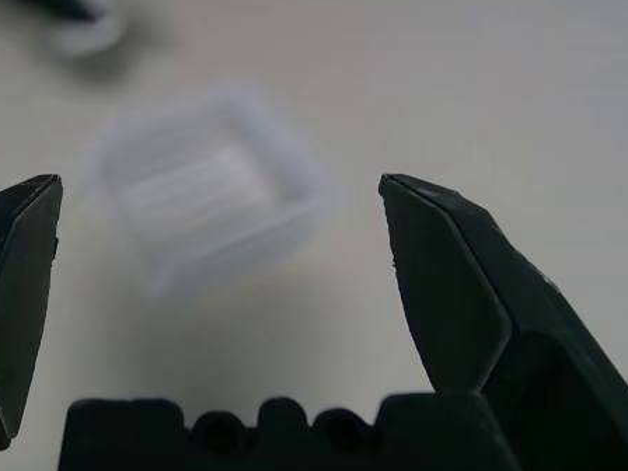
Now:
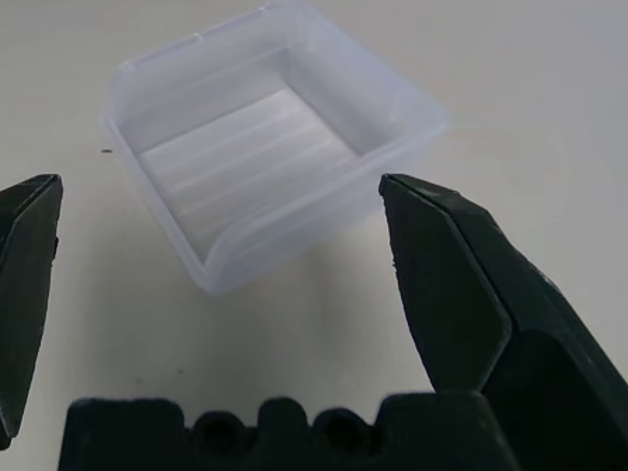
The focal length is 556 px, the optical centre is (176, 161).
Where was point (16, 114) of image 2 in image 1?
[17, 153]
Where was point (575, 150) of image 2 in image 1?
hidden
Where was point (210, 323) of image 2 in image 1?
[164, 327]
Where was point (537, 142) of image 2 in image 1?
hidden
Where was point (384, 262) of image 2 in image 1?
[299, 288]
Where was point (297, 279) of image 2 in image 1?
[232, 298]
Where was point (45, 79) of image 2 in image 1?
[42, 124]
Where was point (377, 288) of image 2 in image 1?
[291, 307]
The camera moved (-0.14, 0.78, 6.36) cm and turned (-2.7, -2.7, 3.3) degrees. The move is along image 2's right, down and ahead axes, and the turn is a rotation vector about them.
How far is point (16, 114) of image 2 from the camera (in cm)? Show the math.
Same point in image 1: (17, 153)
Lens distortion: small
With the camera's turn undone = (17, 153) rotated by (2.7, 2.7, -3.3) degrees = (44, 135)
Shift in x = 44 - 16 = 28 px
Pixels from centre = 44 - 176 = -132 px
Depth = (focal length * move right - pixels from centre * move ahead) / shift = (556 * (-0.14) - (-132) * 6.36) / 28 = (-77.84 - (-839.52)) / 28 = 761.68 / 28 = 27.2 cm
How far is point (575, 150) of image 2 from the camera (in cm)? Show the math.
Same point in image 1: hidden, so can't triangulate
Depth by eye ≈ 22.0 cm
